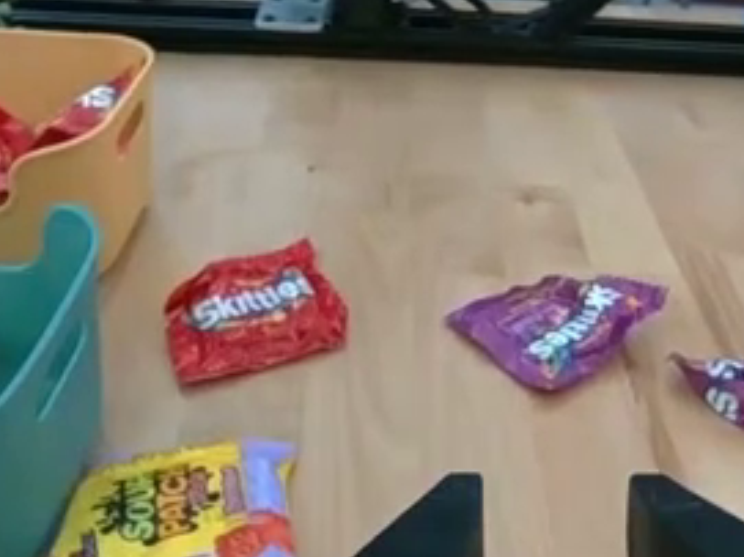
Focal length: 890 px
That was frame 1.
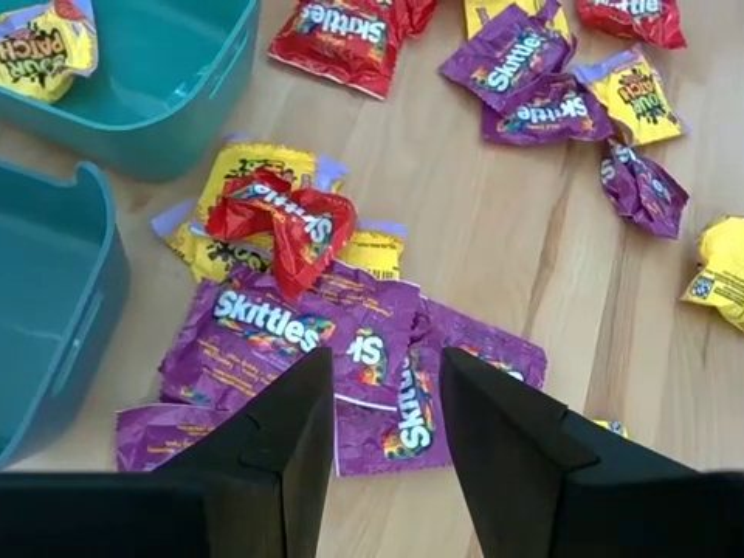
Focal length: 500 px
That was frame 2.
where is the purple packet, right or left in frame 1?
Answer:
right
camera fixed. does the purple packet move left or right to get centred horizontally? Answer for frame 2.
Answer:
left
